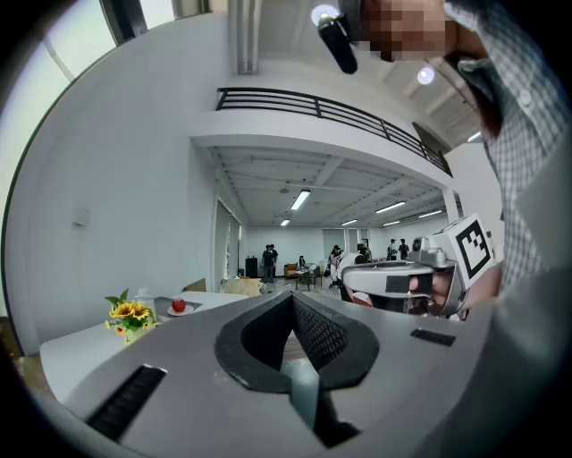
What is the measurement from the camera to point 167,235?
993 mm

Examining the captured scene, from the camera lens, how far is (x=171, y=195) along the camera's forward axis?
1017 millimetres

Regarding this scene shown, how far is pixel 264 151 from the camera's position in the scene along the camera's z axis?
1924 mm

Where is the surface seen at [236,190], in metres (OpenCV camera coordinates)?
(-1.304, -0.901, 3.180)

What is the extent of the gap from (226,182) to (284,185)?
125.1 centimetres

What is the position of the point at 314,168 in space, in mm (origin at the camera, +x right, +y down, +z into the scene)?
(472, -1094, 2386)

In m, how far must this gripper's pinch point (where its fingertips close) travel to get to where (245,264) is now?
5.464

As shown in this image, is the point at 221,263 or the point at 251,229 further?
the point at 251,229

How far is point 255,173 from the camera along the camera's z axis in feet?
8.280

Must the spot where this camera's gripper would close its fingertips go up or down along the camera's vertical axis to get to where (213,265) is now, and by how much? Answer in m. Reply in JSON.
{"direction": "down", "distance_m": 0.581}

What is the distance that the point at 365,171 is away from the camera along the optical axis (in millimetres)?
2404

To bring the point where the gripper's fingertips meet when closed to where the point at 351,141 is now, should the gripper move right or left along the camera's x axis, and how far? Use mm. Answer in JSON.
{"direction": "right", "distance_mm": 826}

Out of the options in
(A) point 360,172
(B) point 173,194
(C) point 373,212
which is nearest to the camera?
(B) point 173,194

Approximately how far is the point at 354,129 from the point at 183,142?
7.130 feet

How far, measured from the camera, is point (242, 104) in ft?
5.156

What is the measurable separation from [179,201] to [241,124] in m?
1.101

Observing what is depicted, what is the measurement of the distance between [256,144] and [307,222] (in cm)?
452.5

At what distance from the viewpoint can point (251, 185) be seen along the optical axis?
9.733ft

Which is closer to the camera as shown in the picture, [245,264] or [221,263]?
[221,263]

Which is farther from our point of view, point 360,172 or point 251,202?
point 251,202

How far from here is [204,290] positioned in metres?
1.663

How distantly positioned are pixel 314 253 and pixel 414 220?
4.182m

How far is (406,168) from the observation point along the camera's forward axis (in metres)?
1.751

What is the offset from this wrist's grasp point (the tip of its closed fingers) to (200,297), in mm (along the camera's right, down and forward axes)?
(-706, 504, 779)

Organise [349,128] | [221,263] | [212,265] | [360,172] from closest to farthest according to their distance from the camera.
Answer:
[349,128] → [212,265] → [360,172] → [221,263]

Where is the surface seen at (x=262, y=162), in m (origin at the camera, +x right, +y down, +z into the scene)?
(-0.458, -1.121, 2.183)

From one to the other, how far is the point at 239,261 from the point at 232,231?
1.361 metres
